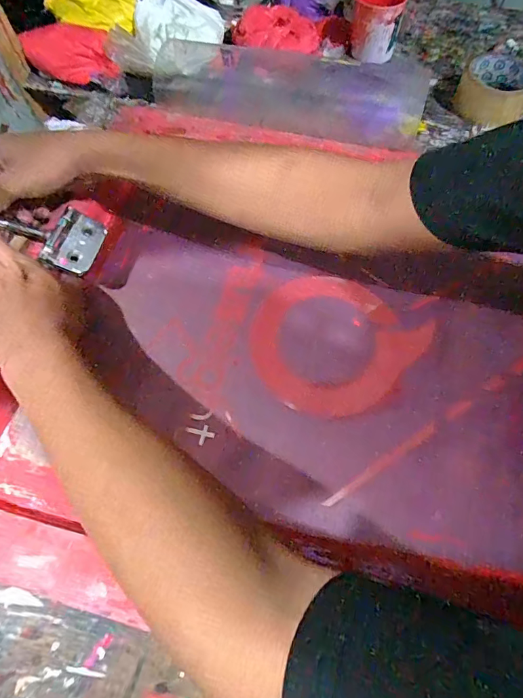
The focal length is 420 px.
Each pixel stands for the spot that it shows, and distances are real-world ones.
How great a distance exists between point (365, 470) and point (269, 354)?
0.427 ft

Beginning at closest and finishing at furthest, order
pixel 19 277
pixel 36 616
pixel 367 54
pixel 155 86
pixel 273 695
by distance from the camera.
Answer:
pixel 273 695 → pixel 36 616 → pixel 19 277 → pixel 155 86 → pixel 367 54

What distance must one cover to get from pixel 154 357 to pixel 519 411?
32.8cm

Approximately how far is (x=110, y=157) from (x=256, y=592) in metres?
0.335

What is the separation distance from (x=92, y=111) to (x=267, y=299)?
39.8cm

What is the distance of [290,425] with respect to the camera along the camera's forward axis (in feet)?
1.218

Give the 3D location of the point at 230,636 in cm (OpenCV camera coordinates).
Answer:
(-1.1, 11.4, 19.6)

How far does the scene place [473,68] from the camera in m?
0.500

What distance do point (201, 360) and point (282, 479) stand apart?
0.415ft

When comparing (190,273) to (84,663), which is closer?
(84,663)

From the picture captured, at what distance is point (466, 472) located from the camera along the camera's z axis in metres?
0.356

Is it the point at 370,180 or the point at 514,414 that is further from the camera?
the point at 514,414

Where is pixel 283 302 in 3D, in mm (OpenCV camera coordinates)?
(25, -53, 420)

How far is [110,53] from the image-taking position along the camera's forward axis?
526mm

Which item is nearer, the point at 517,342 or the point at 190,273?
the point at 517,342

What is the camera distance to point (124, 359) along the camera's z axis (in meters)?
0.391

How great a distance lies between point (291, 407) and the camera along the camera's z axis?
378 mm

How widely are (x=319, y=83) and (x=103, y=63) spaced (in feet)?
1.003

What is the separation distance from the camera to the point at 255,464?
0.362m

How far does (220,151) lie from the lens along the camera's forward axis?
32.8 cm

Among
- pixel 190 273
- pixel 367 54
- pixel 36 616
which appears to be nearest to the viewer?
pixel 36 616

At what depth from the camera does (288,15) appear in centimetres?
54.6

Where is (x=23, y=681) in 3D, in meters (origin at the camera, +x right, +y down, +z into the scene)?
(-0.155, 0.212, 0.329)
